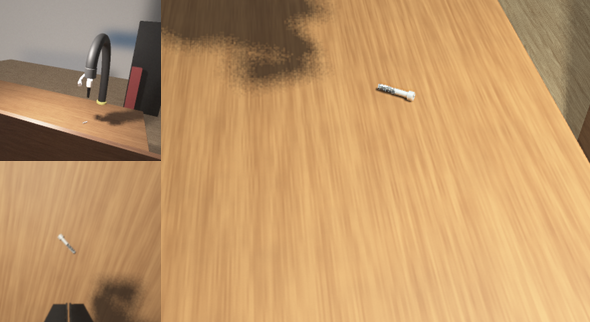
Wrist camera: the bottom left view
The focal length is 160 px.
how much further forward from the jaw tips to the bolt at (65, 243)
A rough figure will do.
about 18 cm
